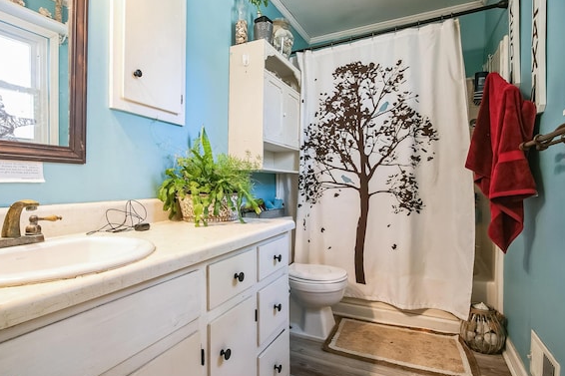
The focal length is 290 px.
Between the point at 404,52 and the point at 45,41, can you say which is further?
the point at 404,52

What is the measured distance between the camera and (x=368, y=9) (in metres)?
2.49

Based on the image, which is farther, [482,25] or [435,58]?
[482,25]

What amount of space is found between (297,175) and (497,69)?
5.12 ft

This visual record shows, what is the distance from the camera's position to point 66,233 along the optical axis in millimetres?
943

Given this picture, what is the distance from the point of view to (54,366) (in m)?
0.47

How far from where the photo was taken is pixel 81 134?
102cm

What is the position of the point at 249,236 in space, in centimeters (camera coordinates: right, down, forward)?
(-12, 18, 102)

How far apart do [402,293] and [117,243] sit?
1.94 metres

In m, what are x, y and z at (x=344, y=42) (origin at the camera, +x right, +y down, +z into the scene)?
(0.49, -1.15, 2.26)

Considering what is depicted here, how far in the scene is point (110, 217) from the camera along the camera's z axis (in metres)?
1.08

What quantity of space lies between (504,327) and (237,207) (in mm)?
1804

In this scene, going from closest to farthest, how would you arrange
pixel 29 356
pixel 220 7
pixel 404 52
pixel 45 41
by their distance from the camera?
pixel 29 356
pixel 45 41
pixel 220 7
pixel 404 52

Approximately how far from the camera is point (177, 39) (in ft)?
4.61

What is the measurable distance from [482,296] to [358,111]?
161 cm

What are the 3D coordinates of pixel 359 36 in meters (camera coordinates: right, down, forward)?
(0.60, -1.18, 2.23)

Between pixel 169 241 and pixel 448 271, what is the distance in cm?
191

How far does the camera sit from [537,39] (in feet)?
4.16

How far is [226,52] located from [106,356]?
5.77 ft

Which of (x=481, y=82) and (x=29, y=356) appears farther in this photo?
(x=481, y=82)

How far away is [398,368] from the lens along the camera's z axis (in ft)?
5.32

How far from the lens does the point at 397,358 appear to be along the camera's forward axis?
172 centimetres

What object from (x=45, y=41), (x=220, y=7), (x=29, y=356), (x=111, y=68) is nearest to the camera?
(x=29, y=356)
